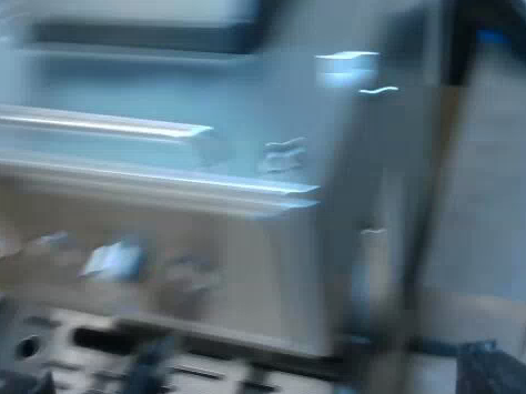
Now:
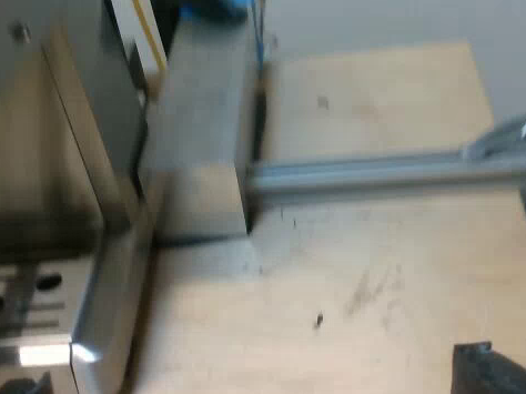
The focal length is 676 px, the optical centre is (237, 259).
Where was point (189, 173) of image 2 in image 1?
[471, 304]
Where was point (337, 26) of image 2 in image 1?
out of view
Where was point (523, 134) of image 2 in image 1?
out of view
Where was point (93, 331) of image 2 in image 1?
out of view
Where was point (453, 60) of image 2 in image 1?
out of view
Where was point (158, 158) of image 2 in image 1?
[436, 275]
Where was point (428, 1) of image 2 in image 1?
out of view
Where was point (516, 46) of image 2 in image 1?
out of view
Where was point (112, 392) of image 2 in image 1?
out of view
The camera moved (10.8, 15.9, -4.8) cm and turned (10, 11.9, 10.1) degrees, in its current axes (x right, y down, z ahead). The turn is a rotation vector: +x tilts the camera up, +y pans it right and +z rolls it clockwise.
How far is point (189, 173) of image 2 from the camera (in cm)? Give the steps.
Same point in image 1: (471, 304)
Lens distortion: small
With the camera's turn undone = (471, 304) rotated by (-10, -11.9, -10.1) degrees = (340, 391)
Shift in y = 391 - 173 = 218 px
Pixels from centre = 391 - 259 = 132 px
Depth = (focal length * move down - pixels from centre * move ahead) / shift = (676 * 15.9 - 132 * (-4.8)) / 218 = (10748.4 - (-633.6)) / 218 = 11382 / 218 = 52.2 cm
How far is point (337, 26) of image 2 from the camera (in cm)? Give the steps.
Same point in image 1: out of view, so can't triangulate
Estimated depth ~ 122.7 cm
